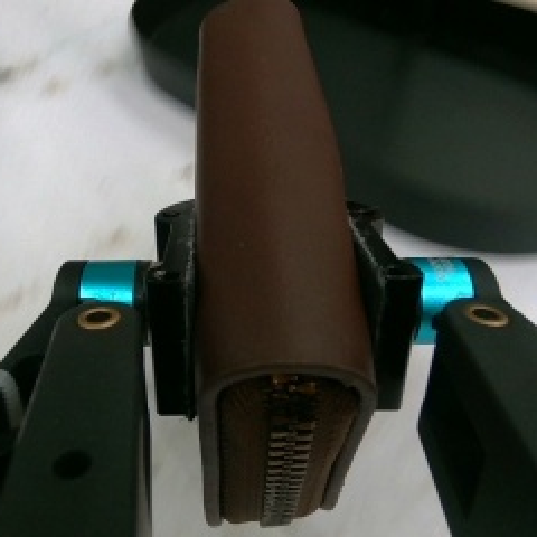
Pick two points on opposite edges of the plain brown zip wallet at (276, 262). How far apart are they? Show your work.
Real span ≈ 2.9 cm
Edges: (198, 262), (356, 262)
Apparent span = 356 - 198 = 158 px
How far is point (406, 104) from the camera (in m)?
0.261
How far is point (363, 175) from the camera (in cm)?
19.9
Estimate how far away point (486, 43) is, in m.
0.279
